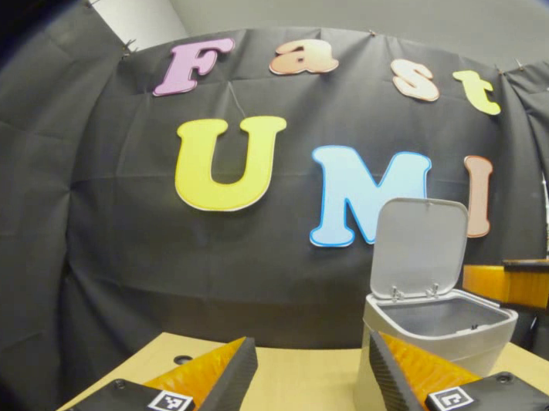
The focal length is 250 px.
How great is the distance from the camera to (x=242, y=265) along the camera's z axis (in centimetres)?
63.1

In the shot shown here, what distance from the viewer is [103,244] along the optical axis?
67.5cm

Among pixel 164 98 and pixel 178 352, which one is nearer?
pixel 178 352

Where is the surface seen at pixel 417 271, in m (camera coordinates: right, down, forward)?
(0.247, 0.128, 0.362)

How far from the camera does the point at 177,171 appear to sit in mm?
681

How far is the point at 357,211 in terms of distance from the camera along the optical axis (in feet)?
2.02

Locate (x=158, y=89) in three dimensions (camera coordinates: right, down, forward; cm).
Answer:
(-43.6, -48.8, 74.4)

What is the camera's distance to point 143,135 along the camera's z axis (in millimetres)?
718

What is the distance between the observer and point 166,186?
68.1cm

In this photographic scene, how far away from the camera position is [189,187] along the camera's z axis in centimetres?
67.1

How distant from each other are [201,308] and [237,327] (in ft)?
0.39

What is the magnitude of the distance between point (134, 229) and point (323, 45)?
37.37 inches

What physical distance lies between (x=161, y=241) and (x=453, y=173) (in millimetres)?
901

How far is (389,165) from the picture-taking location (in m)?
0.64

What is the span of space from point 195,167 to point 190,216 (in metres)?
0.16

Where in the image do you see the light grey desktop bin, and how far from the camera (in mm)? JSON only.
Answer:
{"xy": [434, 338], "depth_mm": 176}
